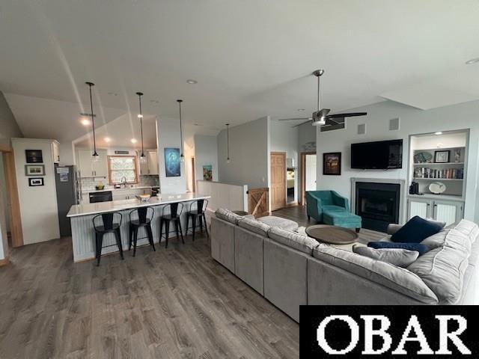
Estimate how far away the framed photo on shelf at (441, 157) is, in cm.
445.7
